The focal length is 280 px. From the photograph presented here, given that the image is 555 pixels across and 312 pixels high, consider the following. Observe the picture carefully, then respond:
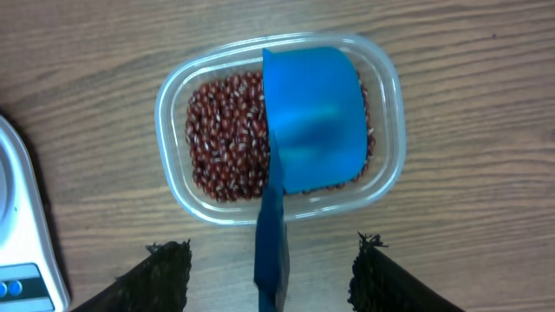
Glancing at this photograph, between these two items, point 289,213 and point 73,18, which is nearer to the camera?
point 289,213

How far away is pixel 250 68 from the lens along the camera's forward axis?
0.19m

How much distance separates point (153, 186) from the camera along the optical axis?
26.1 centimetres

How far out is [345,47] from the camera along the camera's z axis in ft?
0.59

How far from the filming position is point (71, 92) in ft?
0.82

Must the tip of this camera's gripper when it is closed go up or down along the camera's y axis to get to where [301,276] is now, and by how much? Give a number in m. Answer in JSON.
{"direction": "down", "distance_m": 0.084}

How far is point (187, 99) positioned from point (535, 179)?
0.31m

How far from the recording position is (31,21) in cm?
24.2

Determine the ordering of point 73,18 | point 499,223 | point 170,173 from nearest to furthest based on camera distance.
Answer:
point 170,173 → point 73,18 → point 499,223

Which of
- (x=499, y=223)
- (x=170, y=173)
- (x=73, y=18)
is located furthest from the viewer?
(x=499, y=223)

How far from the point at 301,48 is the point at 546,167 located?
0.26 m

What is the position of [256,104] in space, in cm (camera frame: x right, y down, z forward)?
(-1.4, -3.6, 20.1)

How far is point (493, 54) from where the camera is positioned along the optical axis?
0.24 m

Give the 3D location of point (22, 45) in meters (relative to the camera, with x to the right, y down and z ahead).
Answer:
(-0.222, -0.096, 0.245)

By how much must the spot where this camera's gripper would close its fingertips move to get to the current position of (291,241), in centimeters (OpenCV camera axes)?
(1.6, 4.8, 17.3)

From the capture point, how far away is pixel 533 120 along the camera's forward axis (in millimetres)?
250

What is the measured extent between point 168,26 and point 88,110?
105 millimetres

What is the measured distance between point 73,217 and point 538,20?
45.4 cm

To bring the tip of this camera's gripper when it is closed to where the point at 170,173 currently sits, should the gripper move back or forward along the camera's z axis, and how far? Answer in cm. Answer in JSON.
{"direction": "forward", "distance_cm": 9.0}

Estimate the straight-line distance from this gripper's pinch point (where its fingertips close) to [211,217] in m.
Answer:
0.10

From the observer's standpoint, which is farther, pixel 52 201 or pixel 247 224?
pixel 52 201

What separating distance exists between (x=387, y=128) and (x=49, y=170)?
29.6 centimetres

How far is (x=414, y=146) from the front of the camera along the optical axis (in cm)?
25.4

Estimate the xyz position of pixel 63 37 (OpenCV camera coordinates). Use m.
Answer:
(-0.185, -0.103, 0.244)

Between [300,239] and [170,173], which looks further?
[300,239]

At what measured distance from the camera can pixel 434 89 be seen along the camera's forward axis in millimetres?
247

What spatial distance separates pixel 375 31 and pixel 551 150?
0.636ft
